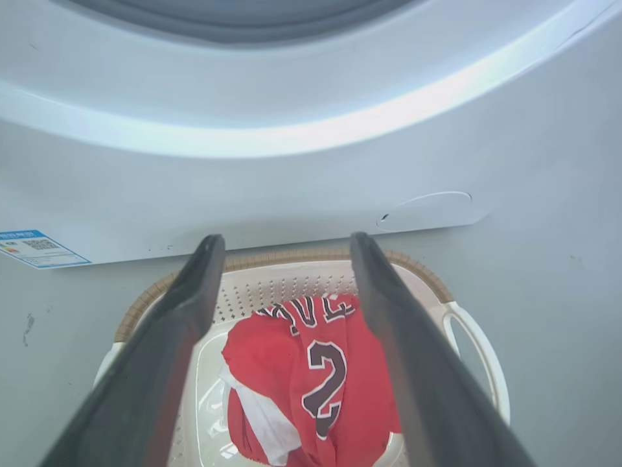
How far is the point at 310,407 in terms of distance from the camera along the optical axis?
0.279m

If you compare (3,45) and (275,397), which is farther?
(275,397)

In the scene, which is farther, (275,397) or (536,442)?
(536,442)

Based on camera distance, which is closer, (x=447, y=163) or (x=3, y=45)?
(x=3, y=45)

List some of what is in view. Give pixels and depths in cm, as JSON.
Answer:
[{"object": "jersey", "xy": [304, 383], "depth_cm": 28.3}]

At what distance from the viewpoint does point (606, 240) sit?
524 millimetres

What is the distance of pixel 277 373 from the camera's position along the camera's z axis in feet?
0.973

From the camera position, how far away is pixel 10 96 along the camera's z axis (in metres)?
0.175

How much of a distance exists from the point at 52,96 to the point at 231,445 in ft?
1.233

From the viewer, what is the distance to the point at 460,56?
0.695ft

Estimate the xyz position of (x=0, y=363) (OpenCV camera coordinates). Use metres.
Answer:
(-0.392, 0.165, 0.373)

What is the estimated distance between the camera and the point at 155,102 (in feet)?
0.685

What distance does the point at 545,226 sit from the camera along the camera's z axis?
52.5 centimetres

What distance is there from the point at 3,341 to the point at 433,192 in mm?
563

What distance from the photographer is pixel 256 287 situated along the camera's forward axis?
334 mm

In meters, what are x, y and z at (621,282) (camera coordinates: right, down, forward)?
(0.473, 0.075, 0.493)

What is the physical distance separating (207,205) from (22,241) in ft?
0.698

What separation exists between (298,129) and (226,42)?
0.084m
